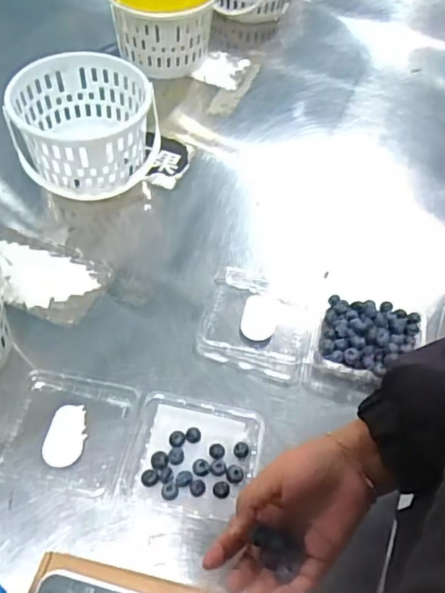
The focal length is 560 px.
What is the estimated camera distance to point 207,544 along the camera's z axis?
20.19 inches

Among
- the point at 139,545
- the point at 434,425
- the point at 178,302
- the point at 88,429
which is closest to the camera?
the point at 434,425

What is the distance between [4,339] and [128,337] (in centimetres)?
13.0

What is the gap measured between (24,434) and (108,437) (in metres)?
0.087

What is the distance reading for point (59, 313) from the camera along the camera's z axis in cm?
66.4

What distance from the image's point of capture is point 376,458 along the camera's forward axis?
1.355 ft

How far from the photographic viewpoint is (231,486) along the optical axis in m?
0.535

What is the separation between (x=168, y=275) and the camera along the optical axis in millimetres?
702

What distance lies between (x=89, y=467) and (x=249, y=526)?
19.8 centimetres

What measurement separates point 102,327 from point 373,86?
662 mm

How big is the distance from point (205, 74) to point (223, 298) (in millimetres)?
474

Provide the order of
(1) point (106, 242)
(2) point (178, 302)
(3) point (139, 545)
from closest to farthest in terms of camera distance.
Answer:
(3) point (139, 545) < (2) point (178, 302) < (1) point (106, 242)

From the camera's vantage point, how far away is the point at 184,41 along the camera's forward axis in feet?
2.929

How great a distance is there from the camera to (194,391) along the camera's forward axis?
0.607m

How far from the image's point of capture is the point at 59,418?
0.579m

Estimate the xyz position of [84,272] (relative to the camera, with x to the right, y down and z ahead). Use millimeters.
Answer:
(-172, -31, 700)

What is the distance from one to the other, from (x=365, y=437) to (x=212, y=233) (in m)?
0.407

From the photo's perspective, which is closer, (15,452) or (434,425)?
(434,425)

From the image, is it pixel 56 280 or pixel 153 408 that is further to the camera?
pixel 56 280

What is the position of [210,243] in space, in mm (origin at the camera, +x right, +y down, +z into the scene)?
(-16, -70, 736)

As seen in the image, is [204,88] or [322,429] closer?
[322,429]

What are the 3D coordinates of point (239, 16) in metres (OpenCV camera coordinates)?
(0.034, -0.558, 1.095)

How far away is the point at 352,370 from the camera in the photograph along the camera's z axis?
606 mm
